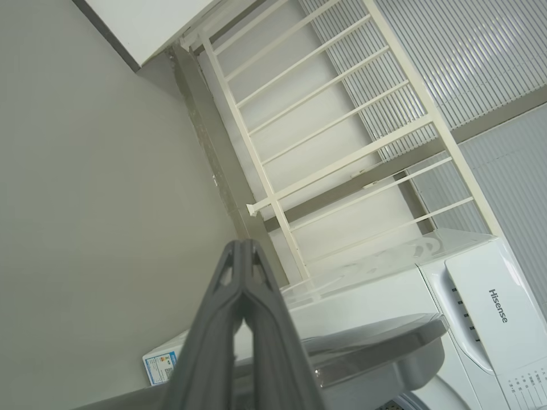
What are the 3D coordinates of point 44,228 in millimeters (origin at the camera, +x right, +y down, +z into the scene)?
(-522, 54, 585)

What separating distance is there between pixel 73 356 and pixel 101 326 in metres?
0.082

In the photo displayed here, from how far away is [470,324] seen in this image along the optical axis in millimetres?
439

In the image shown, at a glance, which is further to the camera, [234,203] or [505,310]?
[234,203]

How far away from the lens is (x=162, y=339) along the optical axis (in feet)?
2.426

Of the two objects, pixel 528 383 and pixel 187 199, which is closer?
pixel 528 383

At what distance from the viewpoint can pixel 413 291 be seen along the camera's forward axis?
1.505 ft

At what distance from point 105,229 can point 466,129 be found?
1397 millimetres

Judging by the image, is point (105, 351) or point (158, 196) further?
point (158, 196)

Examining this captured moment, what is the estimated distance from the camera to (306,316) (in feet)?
1.709

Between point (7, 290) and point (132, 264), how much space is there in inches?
11.54

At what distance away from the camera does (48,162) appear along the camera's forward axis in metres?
0.651

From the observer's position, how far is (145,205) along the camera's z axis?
0.879 meters

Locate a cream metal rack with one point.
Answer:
(330,148)

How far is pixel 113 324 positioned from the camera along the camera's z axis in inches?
25.19

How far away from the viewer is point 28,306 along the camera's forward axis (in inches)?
19.90

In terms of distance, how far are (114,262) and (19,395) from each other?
325 mm

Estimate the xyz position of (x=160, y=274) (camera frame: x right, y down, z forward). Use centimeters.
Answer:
(-34.2, 21.3, 82.3)
